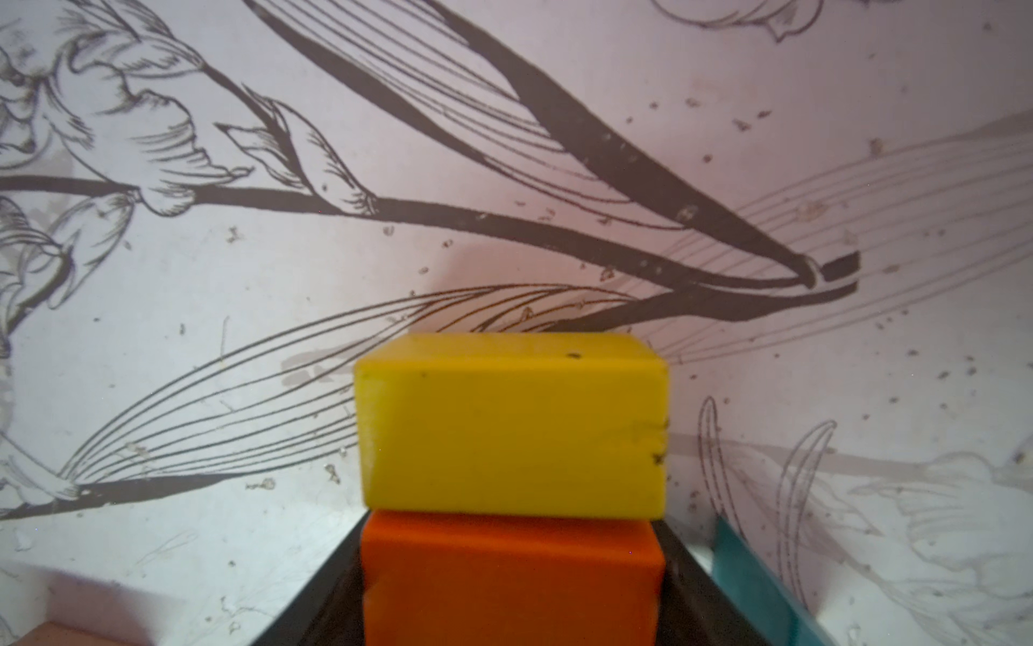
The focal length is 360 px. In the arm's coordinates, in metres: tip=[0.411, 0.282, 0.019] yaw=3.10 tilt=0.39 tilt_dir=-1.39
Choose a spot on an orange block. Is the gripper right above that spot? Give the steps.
Orange block: at (511, 576)
Going straight down, the gripper lands at: (509, 524)
Gap right in the image ≈ 0.003 m
Gap up in the image ≈ 0.006 m (measured parallel to the ground, though from here the point appears below the landing spot)
Image right, in the arm's axes = (cos(yaw), sin(yaw)) = (cos(3.10), sin(3.10)) = (-0.999, 0.042)
Image up, in the arm's axes = (-sin(yaw), cos(yaw)) = (-0.042, -0.999)
Move = gap right * image right + gap up * image up = 0.003 * (-0.999, 0.042) + 0.006 * (-0.042, -0.999) = (-0.003, -0.006) m
Goal = tip + move = (0.411, 0.282) + (-0.003, -0.006) = (0.408, 0.276) m
Length of the move = sqrt((-0.003)^2 + (-0.006)^2) = 0.007 m
Lined up (within 0.02 m)? 0.007 < 0.02, so yes
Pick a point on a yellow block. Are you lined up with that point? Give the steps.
Yellow block: at (511, 426)
Going straight down, the gripper lands at: (509, 524)
Gap right in the image ≈ 0.002 m
Gap up in the image ≈ 0.033 m
Image right, in the arm's axes = (cos(yaw), sin(yaw)) = (cos(3.10), sin(3.10)) = (-0.999, 0.042)
Image up, in the arm's axes = (-sin(yaw), cos(yaw)) = (-0.042, -0.999)
Move = gap right * image right + gap up * image up = 0.002 * (-0.999, 0.042) + 0.033 * (-0.042, -0.999) = (-0.003, -0.033) m
Goal = tip + move = (0.411, 0.282) + (-0.003, -0.033) = (0.408, 0.249) m
Length of the move = sqrt((-0.003)^2 + (-0.033)^2) = 0.033 m
Lined up (within 0.02 m)? 0.033 >= 0.02, so no
